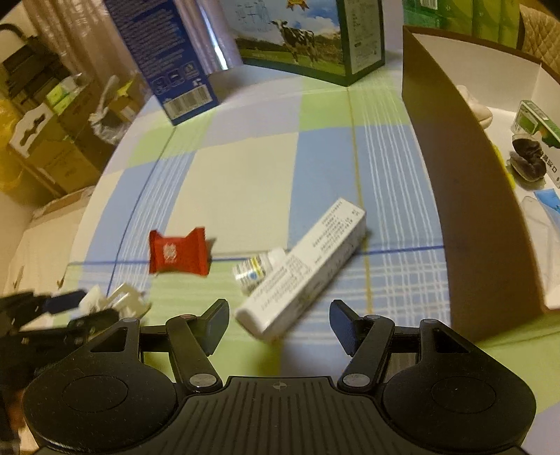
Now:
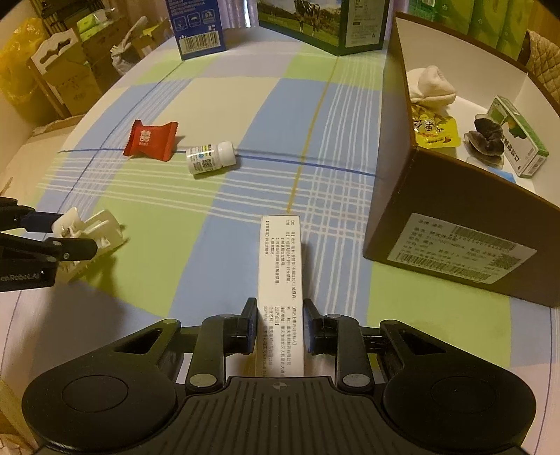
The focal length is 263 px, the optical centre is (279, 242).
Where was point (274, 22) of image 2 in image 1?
[262, 58]
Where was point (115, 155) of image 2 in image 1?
[138, 270]
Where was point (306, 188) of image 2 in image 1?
[380, 285]
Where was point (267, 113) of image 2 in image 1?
[303, 188]
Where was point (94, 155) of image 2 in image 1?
[113, 270]
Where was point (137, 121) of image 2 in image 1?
[152, 231]
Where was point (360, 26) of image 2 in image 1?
[361, 46]
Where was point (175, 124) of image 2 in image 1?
[202, 230]
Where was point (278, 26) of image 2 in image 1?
[267, 62]
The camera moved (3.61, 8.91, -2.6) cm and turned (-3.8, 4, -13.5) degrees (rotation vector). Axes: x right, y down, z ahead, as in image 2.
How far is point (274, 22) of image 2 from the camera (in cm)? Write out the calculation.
In image 1: (262, 58)
Lens distortion: too large to triangulate
Depth: about 42.5 cm
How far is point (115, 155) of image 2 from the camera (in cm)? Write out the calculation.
In image 1: (138, 270)
Lens distortion: too large to triangulate
Depth: about 28.4 cm
